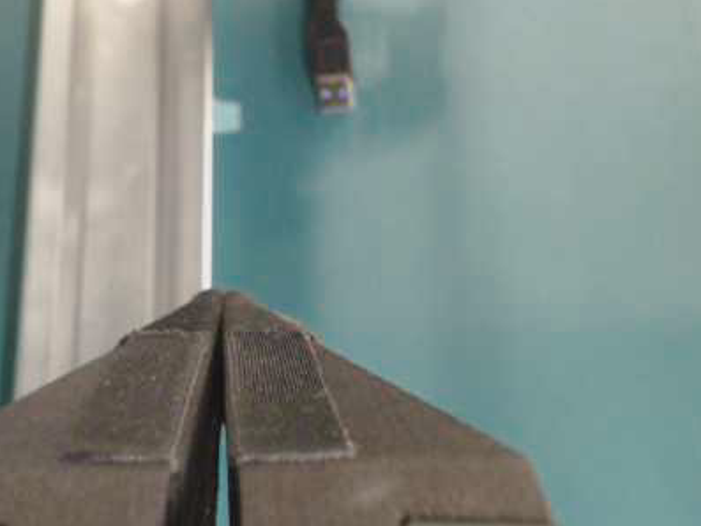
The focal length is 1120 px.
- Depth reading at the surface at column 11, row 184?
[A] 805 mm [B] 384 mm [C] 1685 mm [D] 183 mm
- [B]
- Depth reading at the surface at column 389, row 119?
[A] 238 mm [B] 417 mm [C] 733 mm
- [B]
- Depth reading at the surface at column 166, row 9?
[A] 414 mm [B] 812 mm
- [A]
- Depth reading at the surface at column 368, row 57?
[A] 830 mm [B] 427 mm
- [B]
